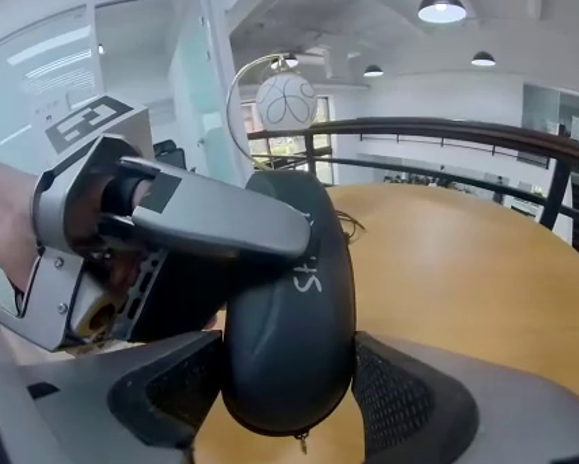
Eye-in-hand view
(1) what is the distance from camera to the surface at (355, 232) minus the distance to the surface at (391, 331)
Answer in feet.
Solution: 0.7
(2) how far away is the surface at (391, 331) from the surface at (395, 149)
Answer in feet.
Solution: 20.0
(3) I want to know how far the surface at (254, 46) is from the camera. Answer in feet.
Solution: 10.5
